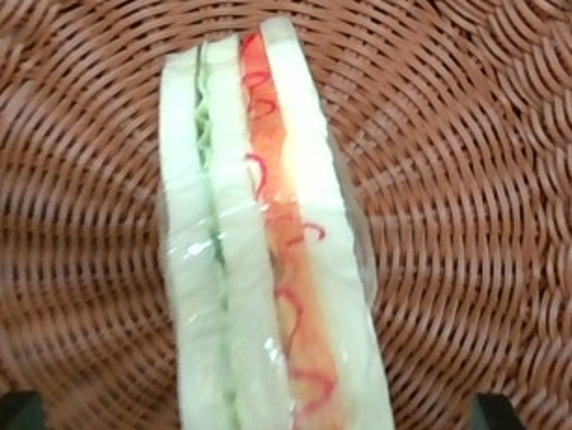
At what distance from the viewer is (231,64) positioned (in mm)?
206

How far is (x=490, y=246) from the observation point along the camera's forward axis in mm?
271

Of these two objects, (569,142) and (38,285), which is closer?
(569,142)

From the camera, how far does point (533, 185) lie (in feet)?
0.89

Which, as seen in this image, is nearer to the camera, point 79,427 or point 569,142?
point 569,142

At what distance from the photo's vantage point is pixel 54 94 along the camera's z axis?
10.55 inches

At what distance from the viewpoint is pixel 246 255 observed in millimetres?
180

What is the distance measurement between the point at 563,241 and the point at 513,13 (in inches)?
3.43

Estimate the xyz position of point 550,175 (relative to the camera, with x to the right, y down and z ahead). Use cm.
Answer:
(9.9, -1.5, 26.7)

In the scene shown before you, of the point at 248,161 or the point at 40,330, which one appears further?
the point at 40,330

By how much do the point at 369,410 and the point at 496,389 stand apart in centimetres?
12.9

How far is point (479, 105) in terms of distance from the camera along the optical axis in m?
0.27

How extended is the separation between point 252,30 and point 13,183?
106mm

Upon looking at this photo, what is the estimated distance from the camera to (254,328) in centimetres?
17.4

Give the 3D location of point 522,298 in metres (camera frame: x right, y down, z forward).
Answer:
(0.091, 0.032, 0.276)

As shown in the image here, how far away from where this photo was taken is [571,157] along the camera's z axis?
254mm

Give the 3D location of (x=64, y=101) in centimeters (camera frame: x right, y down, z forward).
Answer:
(-8.2, -4.2, 26.8)

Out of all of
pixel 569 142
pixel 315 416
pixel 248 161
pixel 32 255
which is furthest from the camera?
pixel 32 255

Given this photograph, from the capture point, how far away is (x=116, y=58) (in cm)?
26.6

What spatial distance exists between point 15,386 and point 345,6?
0.625 feet

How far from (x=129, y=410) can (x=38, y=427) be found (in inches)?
5.32

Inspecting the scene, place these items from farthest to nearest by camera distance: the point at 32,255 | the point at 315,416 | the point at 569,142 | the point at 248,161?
the point at 32,255, the point at 569,142, the point at 248,161, the point at 315,416

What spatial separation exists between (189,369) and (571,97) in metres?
0.16
